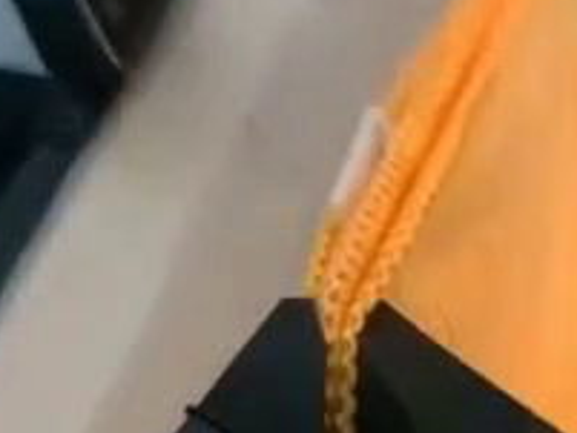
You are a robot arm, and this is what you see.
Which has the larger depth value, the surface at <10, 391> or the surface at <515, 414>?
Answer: The surface at <10, 391>.
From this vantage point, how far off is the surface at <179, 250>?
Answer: 0.265 m.
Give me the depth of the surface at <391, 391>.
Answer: 0.081 m.
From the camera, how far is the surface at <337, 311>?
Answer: 0.100 m.
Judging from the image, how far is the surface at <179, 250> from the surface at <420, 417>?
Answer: 0.194 m.
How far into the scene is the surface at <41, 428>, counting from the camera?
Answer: 0.239 m.
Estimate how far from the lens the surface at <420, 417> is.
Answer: 0.076 m.
